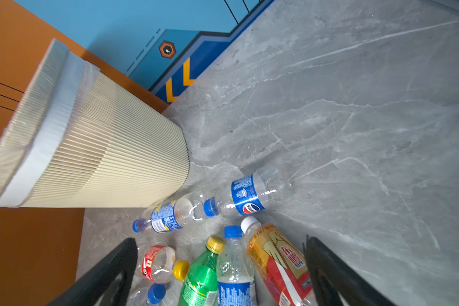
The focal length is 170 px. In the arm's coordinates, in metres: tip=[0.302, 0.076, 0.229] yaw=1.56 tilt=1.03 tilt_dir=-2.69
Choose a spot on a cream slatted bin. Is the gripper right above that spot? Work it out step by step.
Cream slatted bin: at (87, 149)
Going straight down, the gripper lands at: (305, 234)
Offset right in the image ≈ -0.240 m
Offset up in the image ≈ 0.113 m
Image right, in the arm's axes = (cos(yaw), sin(yaw)) = (cos(1.56), sin(1.56)) = (0.011, 1.000)
Image up, in the arm's axes = (-sin(yaw), cos(yaw)) = (-1.000, 0.011)
Move = offset right · image right + offset up · image up = -0.240 · (0.011, 1.000) + 0.113 · (-1.000, 0.011) = (-0.116, -0.239) m
Goal = tip + move = (0.302, 0.076) + (-0.116, -0.239) = (0.186, -0.163) m
Distance to move = √((-0.116)² + (-0.239)²) = 0.266 m
Lined up (within 0.02 m)? 0.266 ≥ 0.02, so no
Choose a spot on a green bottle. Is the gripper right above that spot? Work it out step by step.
Green bottle: at (199, 288)
Going straight down, the gripper lands at: (305, 234)
Offset right in the image ≈ -0.155 m
Offset up in the image ≈ -0.072 m
Image right, in the arm's axes = (cos(yaw), sin(yaw)) = (cos(1.56), sin(1.56)) = (0.011, 1.000)
Image up, in the arm's axes = (-sin(yaw), cos(yaw)) = (-1.000, 0.011)
Move = offset right · image right + offset up · image up = -0.155 · (0.011, 1.000) + (-0.072) · (-1.000, 0.011) = (0.070, -0.156) m
Goal = tip + move = (0.302, 0.076) + (0.070, -0.156) = (0.372, -0.080) m
Distance to move = √(0.070² + (-0.156)²) = 0.171 m
Lined up (within 0.02 m)? 0.171 ≥ 0.02, so no
